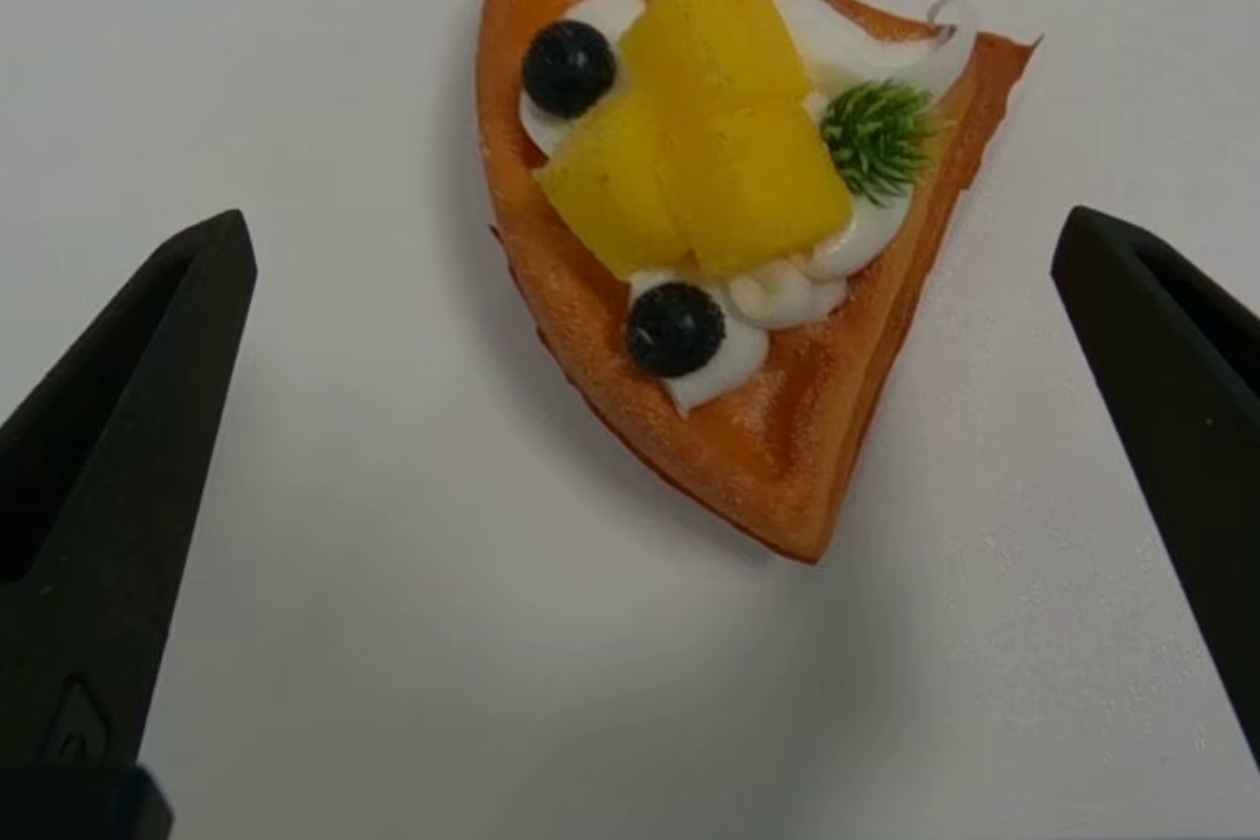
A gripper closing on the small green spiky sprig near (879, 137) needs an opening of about sixteen millimetres.
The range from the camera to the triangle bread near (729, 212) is one hundred thirty-nine millimetres.
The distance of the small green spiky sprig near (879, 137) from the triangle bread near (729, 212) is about twenty-five millimetres.
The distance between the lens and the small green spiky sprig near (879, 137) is one hundred forty-six millimetres.
